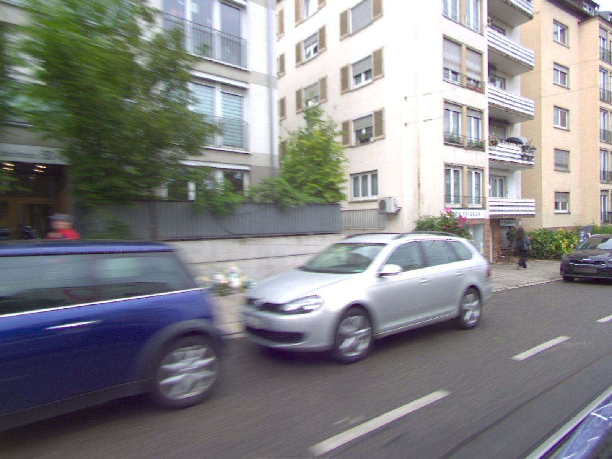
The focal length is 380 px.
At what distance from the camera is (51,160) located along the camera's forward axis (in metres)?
9.55

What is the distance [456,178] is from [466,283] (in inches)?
532

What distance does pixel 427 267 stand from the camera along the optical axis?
541 cm

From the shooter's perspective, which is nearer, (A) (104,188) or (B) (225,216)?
(A) (104,188)

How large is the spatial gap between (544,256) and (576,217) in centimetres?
1030

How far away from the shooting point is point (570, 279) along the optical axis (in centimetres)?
1194

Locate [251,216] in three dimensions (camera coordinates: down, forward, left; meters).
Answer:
(-0.33, 9.70, 1.41)

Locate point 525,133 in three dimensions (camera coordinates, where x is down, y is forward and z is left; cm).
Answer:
(-624, 2593, -1484)

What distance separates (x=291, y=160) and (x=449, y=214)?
6.45 metres

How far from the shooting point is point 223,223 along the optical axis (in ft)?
30.0

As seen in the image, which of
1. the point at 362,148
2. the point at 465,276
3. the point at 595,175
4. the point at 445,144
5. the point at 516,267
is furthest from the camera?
the point at 595,175

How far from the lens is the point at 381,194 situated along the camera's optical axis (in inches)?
712

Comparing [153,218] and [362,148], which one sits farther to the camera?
[362,148]

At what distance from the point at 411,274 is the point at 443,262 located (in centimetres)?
96

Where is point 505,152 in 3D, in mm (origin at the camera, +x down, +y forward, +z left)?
(-3873, 19945, -10348)

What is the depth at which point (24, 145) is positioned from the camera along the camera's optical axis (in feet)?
30.2

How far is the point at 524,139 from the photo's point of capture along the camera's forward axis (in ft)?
71.5

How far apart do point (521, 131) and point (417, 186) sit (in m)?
10.4

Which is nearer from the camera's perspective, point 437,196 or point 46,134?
point 46,134

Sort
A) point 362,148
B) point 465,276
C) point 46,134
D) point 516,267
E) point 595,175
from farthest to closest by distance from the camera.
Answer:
1. point 595,175
2. point 362,148
3. point 516,267
4. point 46,134
5. point 465,276

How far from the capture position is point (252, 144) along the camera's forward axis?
13.4 m

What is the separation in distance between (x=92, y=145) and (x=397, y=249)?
5.80 metres

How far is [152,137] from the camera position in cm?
733
